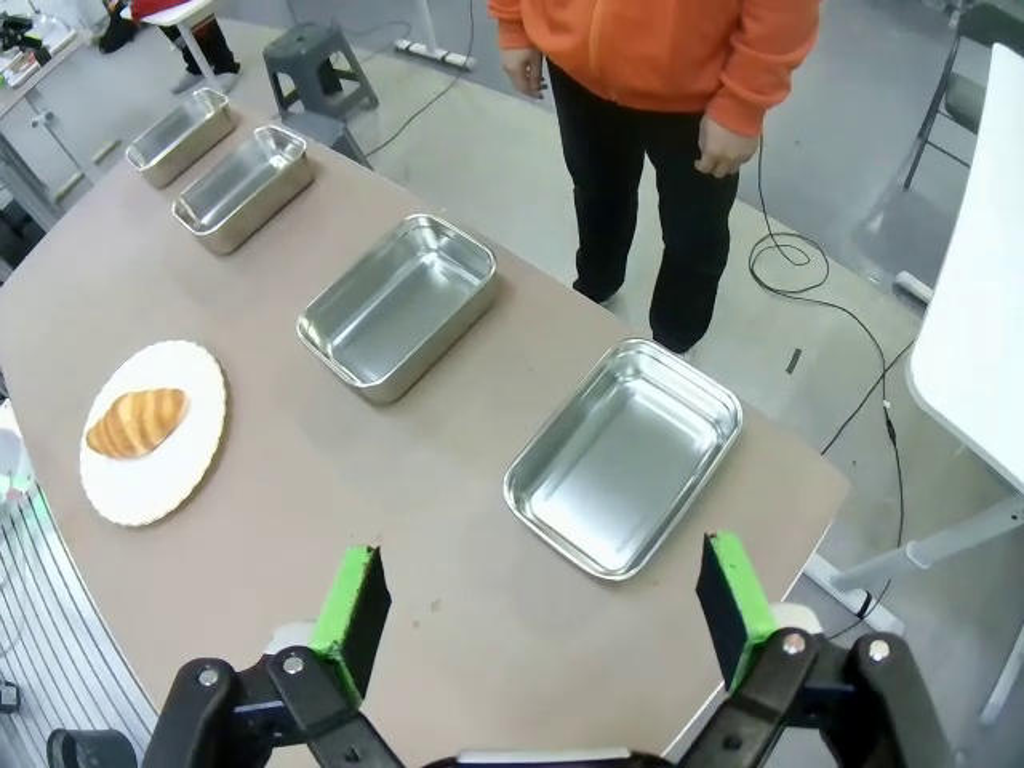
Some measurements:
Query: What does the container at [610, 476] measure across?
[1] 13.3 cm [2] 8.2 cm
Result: 1
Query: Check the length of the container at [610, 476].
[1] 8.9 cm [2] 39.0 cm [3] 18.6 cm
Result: 3
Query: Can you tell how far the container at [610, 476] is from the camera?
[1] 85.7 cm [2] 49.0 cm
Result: 2
